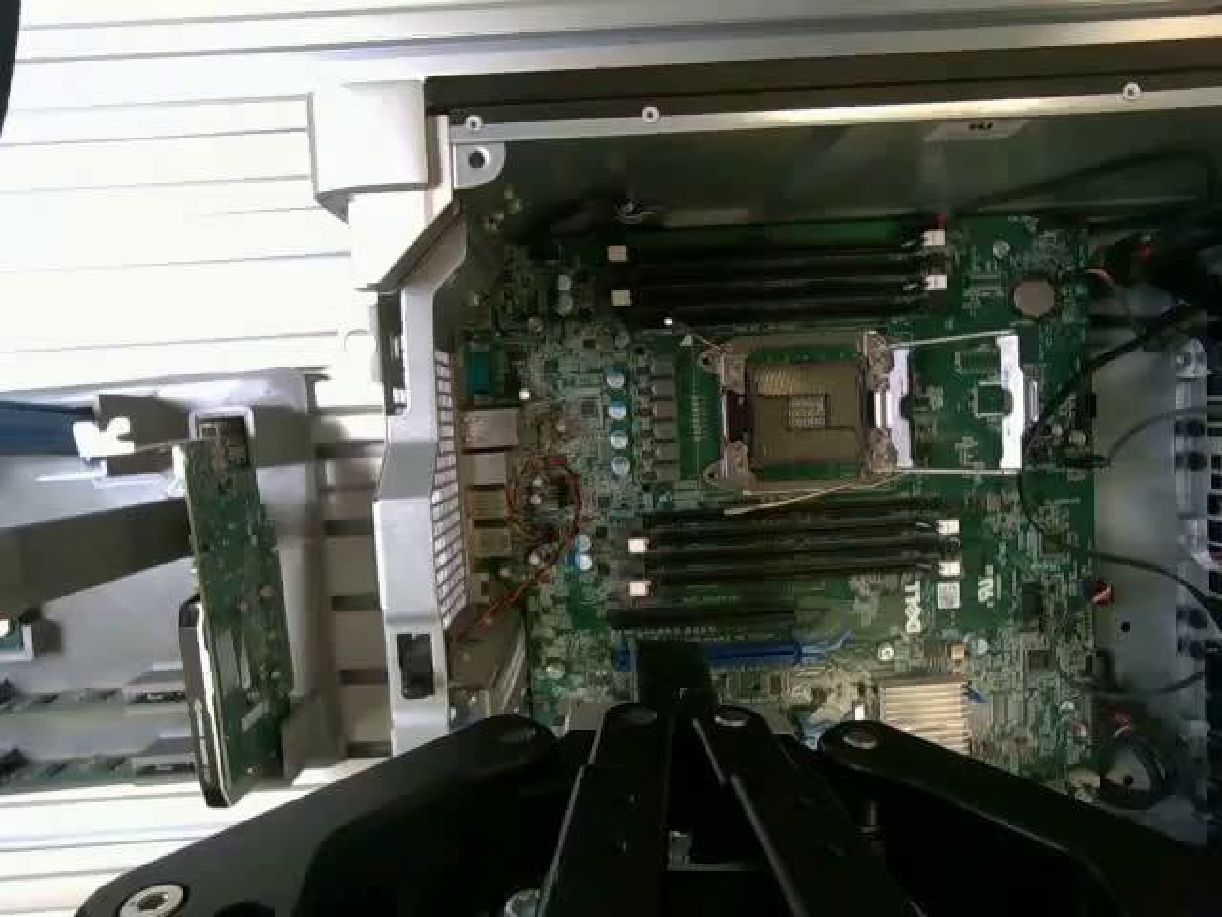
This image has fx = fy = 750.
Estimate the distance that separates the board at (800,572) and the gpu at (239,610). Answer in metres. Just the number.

0.258

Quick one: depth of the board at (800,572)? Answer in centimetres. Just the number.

36.6

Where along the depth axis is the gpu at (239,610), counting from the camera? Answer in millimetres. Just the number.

327

